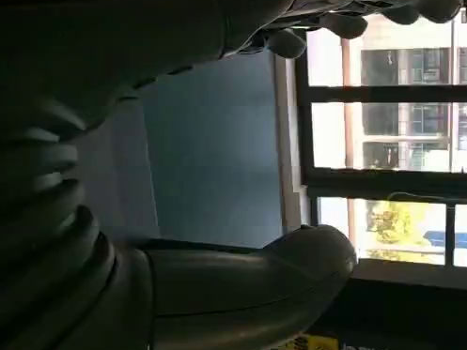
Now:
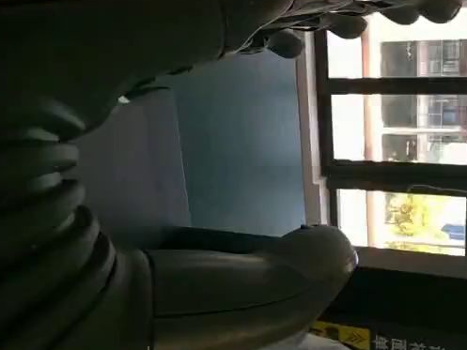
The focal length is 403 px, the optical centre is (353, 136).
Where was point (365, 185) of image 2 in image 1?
[346, 193]
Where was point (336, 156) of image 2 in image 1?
[317, 164]
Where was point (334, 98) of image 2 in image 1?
[314, 106]
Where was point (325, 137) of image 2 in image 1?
[305, 146]
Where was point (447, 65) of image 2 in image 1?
[428, 73]
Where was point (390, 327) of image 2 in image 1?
[358, 337]
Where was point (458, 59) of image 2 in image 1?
[438, 67]
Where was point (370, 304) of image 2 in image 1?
[340, 313]
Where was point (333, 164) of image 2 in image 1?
[313, 172]
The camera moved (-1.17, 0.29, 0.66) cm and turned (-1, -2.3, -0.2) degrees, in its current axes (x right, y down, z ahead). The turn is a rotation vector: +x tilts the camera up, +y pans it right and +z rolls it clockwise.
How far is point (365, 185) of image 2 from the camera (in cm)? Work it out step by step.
In image 1: (346, 193)
Lens distortion: small
Without the rotation = (346, 193) rotated by (1, 2.3, 0.2) degrees = (362, 186)
Disparity in x = 362 - 365 = -3 px, too small to triangulate
Depth ≈ 219.1 cm
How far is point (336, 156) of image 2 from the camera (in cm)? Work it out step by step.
In image 1: (317, 164)
Lens distortion: small
Without the rotation = (317, 164) rotated by (1, 2.3, 0.2) degrees = (333, 157)
Disparity in x = 333 - 336 = -3 px, too small to triangulate
Depth ≈ 221.5 cm
